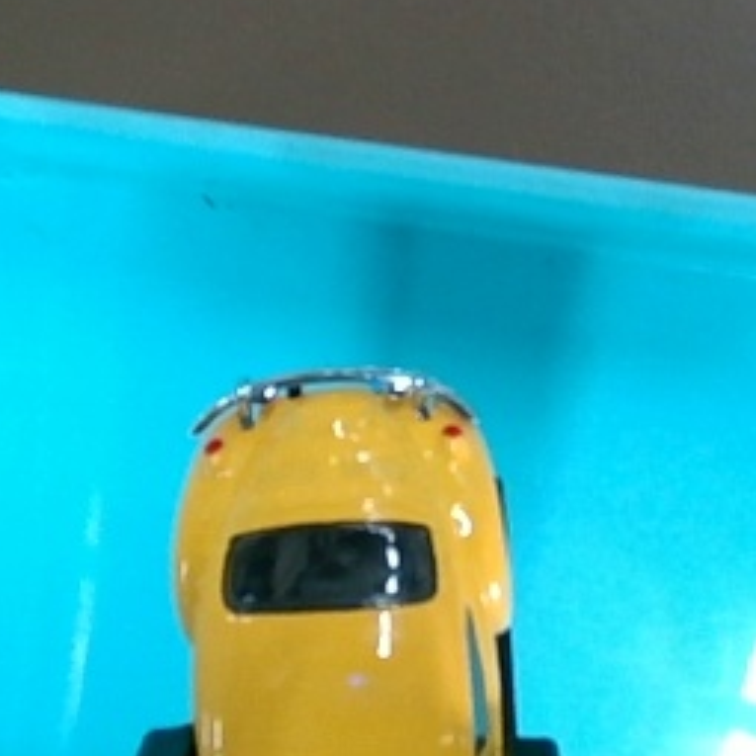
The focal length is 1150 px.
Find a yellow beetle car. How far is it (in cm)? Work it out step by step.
Location: (345, 585)
Edge pixels: (197, 735), (505, 727)
Apparent size = √((505 − 197)² + (735 − 727)²) = 308 px
True size ≈ 3.9 cm
Depth = focal length × true size / apparent size = 1150 × 3.9 / 308 = 14.6 cm
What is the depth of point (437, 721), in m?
0.14
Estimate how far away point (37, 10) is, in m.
0.29
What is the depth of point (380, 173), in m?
0.17
